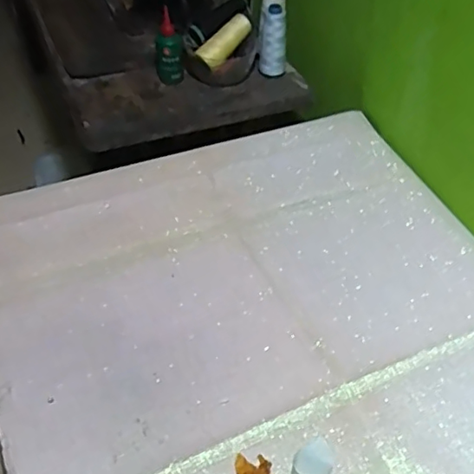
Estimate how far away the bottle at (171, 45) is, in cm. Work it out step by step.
Edge pixels: (167, 6), (170, 85)
Actual span: about 12.8 cm
Span in pixels = sqrt((170 - 167)^2 + (85 - 6)^2) = 79 px
Focal length: about 560 px
Depth = focal length * actual span / span in pixels = 560 * 12.8 / 79 = 90.7 cm
